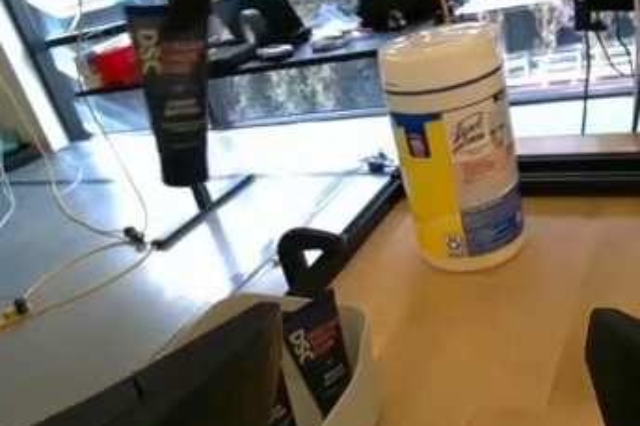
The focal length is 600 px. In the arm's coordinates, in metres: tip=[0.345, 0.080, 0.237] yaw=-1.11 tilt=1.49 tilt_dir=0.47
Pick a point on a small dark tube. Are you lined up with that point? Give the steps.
Small dark tube: at (317, 346)
Going straight down, the gripper lands: below the picture
Error right in the picture ≈ -0.083 m
Error up in the picture ≈ 0.240 m
Picture right, in the arm's axes = (cos(yaw), sin(yaw)) = (cos(-1.11), sin(-1.11)) = (0.445, -0.896)
Picture up, in the arm's axes = (-sin(yaw), cos(yaw)) = (0.896, 0.445)
Move = error right * picture right + error up * picture up = -0.083 * (0.445, -0.896) + 0.240 * (0.896, 0.445) = (0.178, 0.181) m
Goal = tip + move = (0.345, 0.080) + (0.178, 0.181) = (0.523, 0.261) m
Length of the move = sqrt(0.178^2 + 0.181^2) = 0.254 m
Lined up (within 0.02 m)? 0.254 >= 0.02, so no
